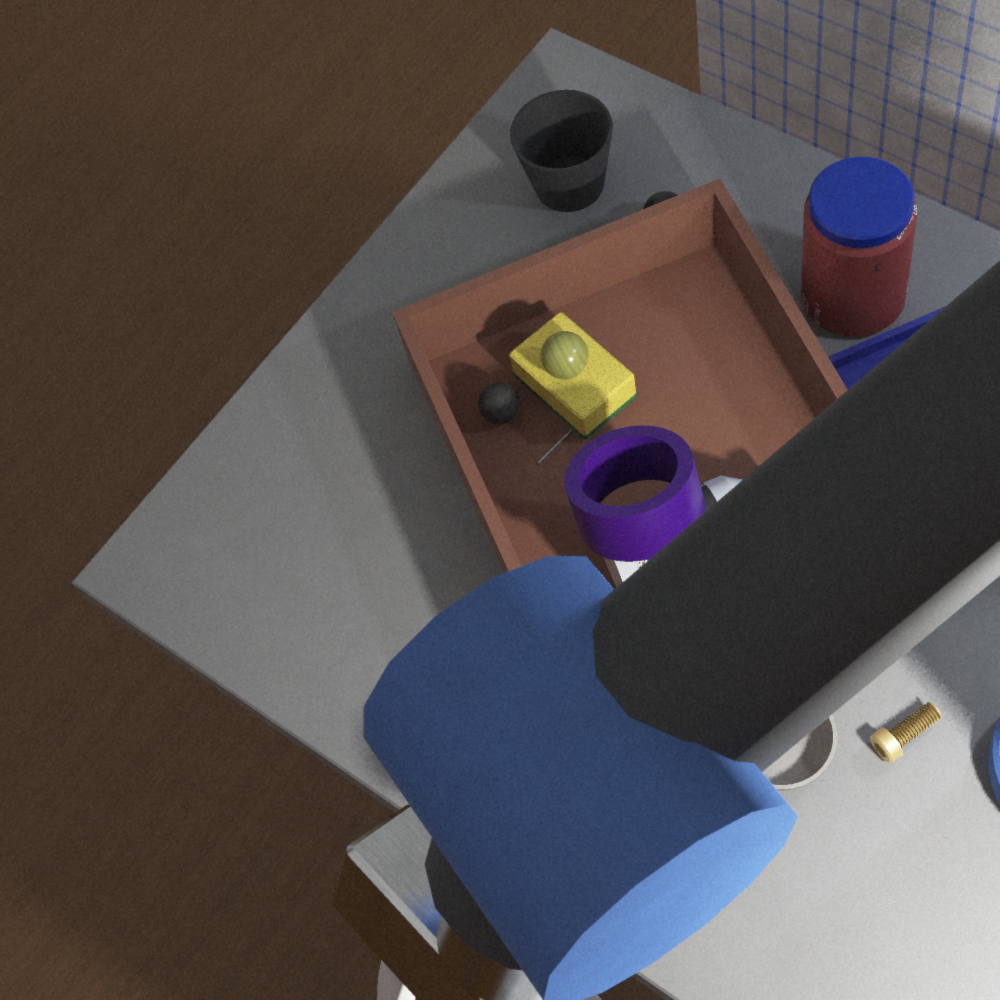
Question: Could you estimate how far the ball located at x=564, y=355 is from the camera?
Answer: ~4.6 feet

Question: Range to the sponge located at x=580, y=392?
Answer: ~4.6 feet

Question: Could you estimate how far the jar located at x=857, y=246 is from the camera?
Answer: ~4.4 feet

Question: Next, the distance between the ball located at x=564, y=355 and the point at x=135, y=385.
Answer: ~3.6 feet

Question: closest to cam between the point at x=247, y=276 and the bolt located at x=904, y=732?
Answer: the bolt located at x=904, y=732

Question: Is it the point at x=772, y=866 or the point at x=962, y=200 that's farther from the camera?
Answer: the point at x=962, y=200

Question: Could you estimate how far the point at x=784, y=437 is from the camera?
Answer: ~4.6 feet

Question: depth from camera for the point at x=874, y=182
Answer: ~4.4 feet

